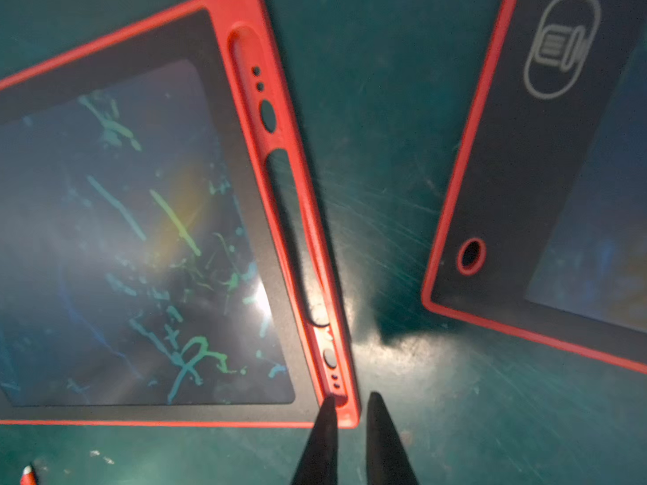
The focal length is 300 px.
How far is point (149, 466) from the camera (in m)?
0.163
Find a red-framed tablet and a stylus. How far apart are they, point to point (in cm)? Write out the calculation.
Red-framed tablet: pixel (112, 304), depth ≈ 13.0 cm
Stylus: pixel (27, 481), depth ≈ 18.9 cm
Gap across the image ≈ 15.2 cm
Depth gap = 18.9 − 13.0 = 5.9 cm
Total distance = √(gap across the image² + depth gap²) = √(15.2² + 5.9²) = 16.3 cm
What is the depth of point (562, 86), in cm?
7.6
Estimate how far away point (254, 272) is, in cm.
11.0
